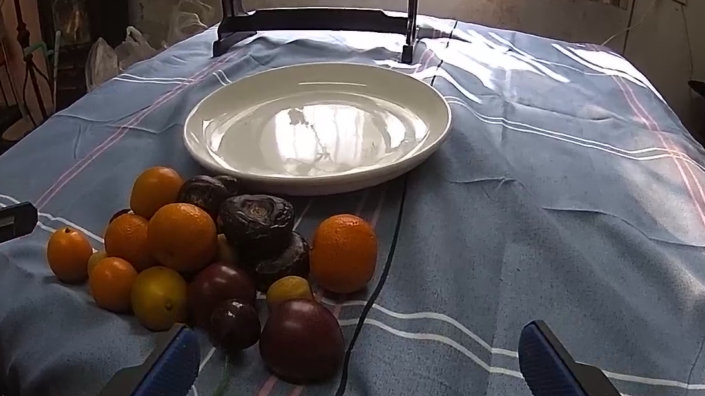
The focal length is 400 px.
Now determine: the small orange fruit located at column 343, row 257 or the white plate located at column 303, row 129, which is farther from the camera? The white plate.
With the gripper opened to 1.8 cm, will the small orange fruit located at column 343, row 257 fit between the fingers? No.
